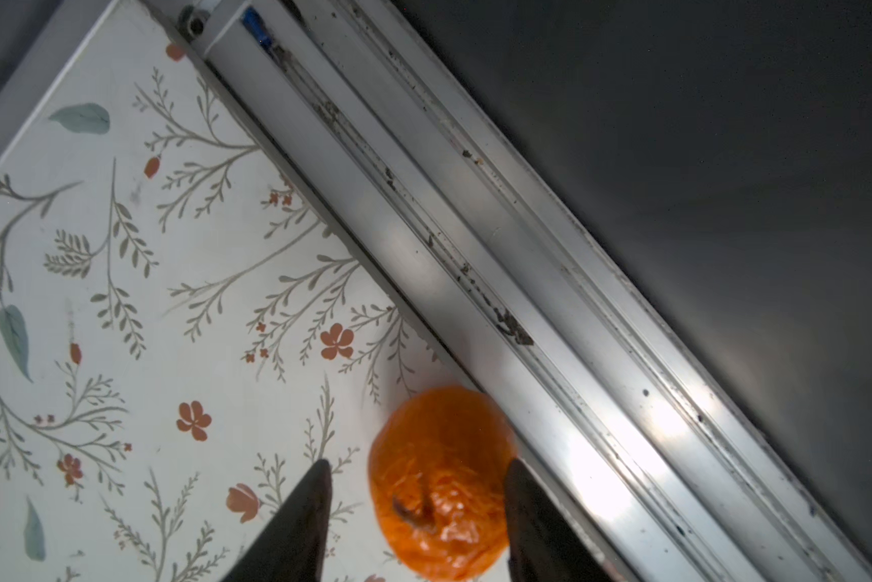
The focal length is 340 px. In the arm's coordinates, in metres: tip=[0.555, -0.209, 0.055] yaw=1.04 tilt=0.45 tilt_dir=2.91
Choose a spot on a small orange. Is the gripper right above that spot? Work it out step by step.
Small orange: at (440, 488)
Spot straight below the gripper: (416, 479)
Offset right in the picture ~ 0.006 m
Offset up in the picture ~ -0.001 m
Picture right, in the arm's axes = (cos(yaw), sin(yaw)) = (cos(1.04), sin(1.04)) = (0.506, 0.862)
Picture up, in the arm's axes = (-sin(yaw), cos(yaw)) = (-0.862, 0.506)
Move = offset right * picture right + offset up * picture up = 0.006 * (0.506, 0.862) + (-0.001) * (-0.862, 0.506) = (0.004, 0.005) m
New position = tip + move = (0.555, -0.209) + (0.004, 0.005) = (0.559, -0.204) m
Distance to move = sqrt(0.004**2 + 0.005**2) = 0.006 m
Lined up (within 0.02 m)? 0.006 < 0.02, so yes
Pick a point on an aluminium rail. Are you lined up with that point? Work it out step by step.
Aluminium rail: at (476, 251)
Spot straight below the gripper: (416, 479)
Offset right in the picture ~ 0.018 m
Offset up in the picture ~ 0.062 m
Picture right, in the arm's axes = (cos(yaw), sin(yaw)) = (cos(1.04), sin(1.04)) = (0.506, 0.862)
Picture up, in the arm's axes = (-sin(yaw), cos(yaw)) = (-0.862, 0.506)
Move = offset right * picture right + offset up * picture up = 0.018 * (0.506, 0.862) + 0.062 * (-0.862, 0.506) = (-0.044, 0.047) m
New position = tip + move = (0.555, -0.209) + (-0.044, 0.047) = (0.511, -0.162) m
Distance to move = sqrt((-0.044)**2 + 0.047**2) = 0.064 m
Lined up (within 0.02 m)? 0.064 >= 0.02, so no
